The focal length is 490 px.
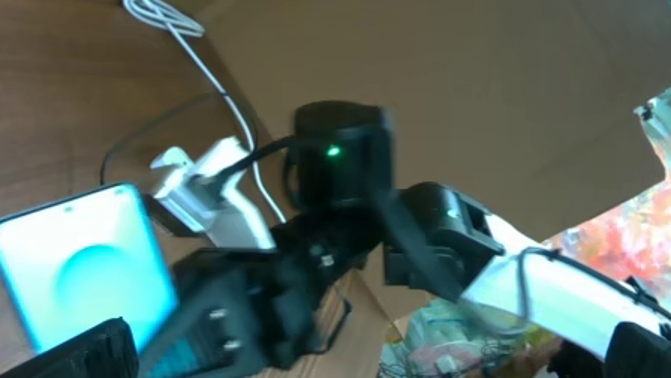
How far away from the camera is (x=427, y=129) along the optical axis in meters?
0.959

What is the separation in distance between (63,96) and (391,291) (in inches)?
28.83

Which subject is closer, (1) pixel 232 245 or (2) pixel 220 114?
(1) pixel 232 245

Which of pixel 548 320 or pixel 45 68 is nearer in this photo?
pixel 548 320

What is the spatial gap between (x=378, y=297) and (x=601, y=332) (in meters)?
0.727

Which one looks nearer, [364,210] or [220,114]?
[364,210]

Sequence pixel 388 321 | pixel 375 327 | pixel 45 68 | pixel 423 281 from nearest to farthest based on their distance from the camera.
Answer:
pixel 423 281
pixel 45 68
pixel 375 327
pixel 388 321

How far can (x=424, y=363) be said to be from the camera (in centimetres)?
273.6

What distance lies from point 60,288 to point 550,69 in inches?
34.53

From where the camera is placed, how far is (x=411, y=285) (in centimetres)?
34.4

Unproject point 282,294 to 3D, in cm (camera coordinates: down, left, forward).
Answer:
(5.9, 2.9, 27.8)

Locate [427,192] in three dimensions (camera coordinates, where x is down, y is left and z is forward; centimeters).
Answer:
(0.3, -7.1, 37.0)

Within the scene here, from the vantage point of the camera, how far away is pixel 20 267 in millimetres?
224

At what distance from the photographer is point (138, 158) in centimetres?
65.6

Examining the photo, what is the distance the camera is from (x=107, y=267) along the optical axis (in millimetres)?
253

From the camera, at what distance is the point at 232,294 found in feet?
0.900

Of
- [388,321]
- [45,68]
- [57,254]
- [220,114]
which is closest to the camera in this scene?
[57,254]

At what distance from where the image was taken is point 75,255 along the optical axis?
0.242 meters

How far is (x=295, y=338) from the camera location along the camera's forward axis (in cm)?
28.0

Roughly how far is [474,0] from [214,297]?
803 mm

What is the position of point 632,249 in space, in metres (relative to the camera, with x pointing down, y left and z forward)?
(0.310, -1.511, 2.342)

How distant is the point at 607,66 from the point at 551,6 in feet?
0.504

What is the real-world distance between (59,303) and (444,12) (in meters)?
0.835
